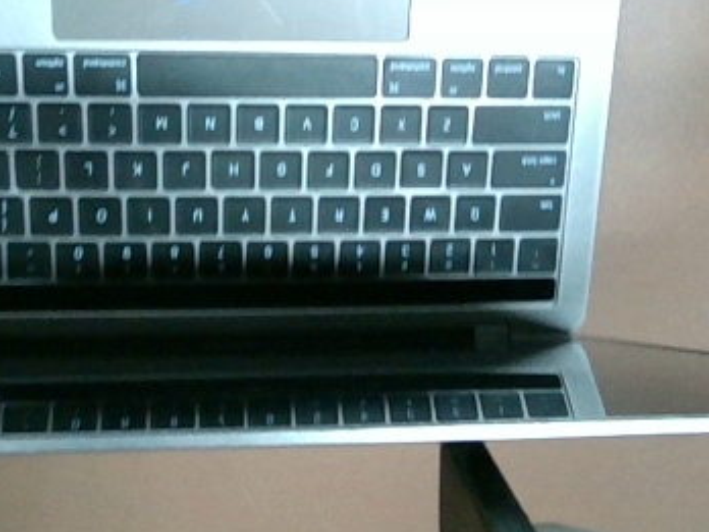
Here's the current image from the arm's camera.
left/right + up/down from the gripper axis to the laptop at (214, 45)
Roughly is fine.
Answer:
Left 1 cm, then up 9 cm.
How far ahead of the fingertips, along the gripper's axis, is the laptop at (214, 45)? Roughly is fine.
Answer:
About 14 cm.
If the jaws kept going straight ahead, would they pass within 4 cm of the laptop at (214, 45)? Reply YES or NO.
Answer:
NO.
